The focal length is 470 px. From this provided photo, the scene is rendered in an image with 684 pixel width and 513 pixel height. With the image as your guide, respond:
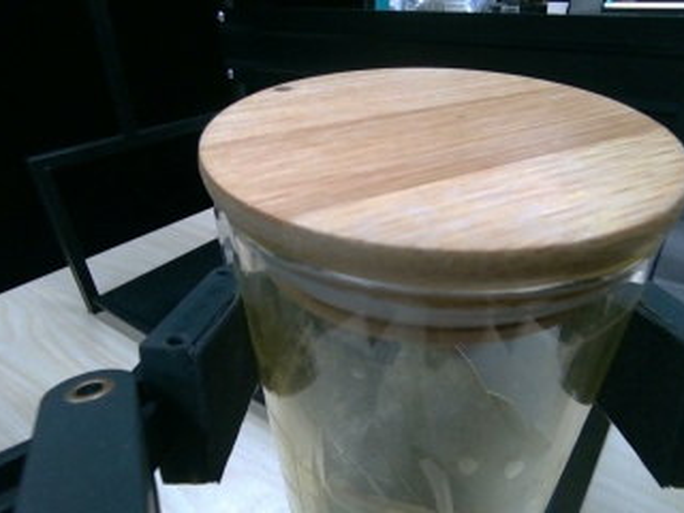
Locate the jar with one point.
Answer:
[445, 169]

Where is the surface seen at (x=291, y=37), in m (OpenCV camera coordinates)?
(-0.043, -0.188, 0.402)

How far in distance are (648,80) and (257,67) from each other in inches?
12.76

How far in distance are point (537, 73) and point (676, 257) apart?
1809mm

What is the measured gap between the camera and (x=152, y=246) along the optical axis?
514mm

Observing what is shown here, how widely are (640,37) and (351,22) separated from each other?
20.4 cm

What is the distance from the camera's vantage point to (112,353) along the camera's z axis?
0.36 meters

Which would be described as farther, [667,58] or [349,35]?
[349,35]

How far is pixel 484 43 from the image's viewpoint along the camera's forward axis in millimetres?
307

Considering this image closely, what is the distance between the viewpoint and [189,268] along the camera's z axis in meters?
0.45

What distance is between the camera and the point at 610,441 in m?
0.27

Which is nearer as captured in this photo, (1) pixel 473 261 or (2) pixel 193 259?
(1) pixel 473 261

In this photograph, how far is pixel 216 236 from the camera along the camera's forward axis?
0.53m

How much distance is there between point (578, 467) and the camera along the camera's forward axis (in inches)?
6.47

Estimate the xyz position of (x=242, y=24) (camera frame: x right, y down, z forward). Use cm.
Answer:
(-9.0, -21.1, 42.9)

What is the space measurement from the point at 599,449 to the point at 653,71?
0.22 meters

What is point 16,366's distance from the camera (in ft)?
1.17

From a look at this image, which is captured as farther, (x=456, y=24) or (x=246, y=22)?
(x=246, y=22)
